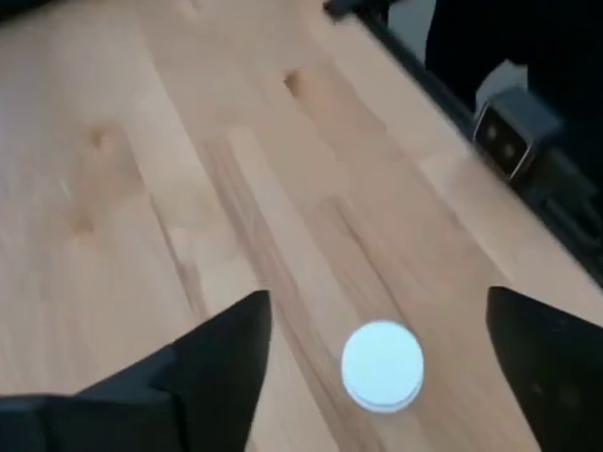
Let me check the distance from the spot at (x=215, y=137) to the spot at (x=156, y=96). In centimetres, please.
Answer:
8.1
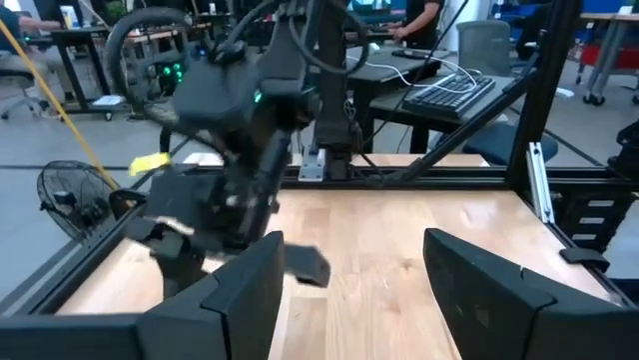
Let me check the distance from the spot at (x=44, y=232) to the spot at (x=492, y=344). In centimetres, please.
Answer:
254.6
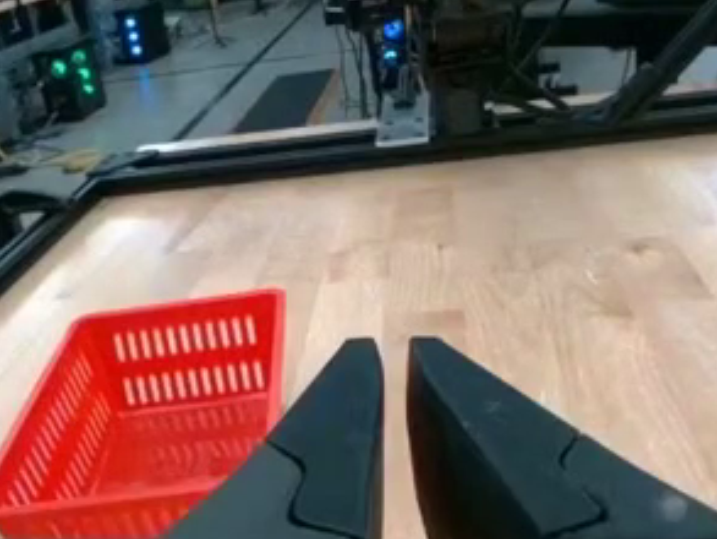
Let me check the distance from the spot at (x=417, y=74) to the spot at (x=135, y=251). In centimetres, please.
Answer:
33.4
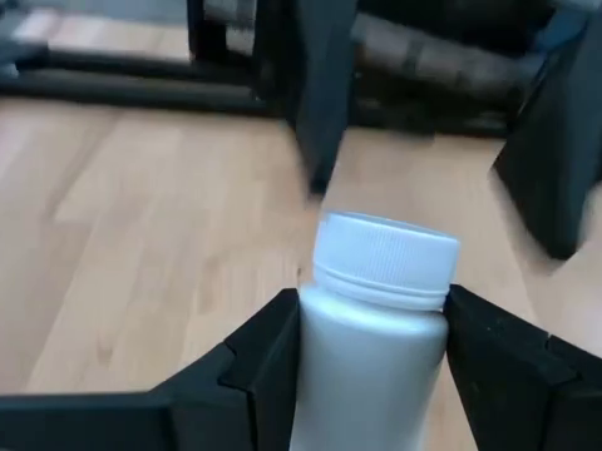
Let me check the distance from the spot at (x=124, y=397) to the spot at (x=107, y=178). In centimetres, please.
Answer:
39.2
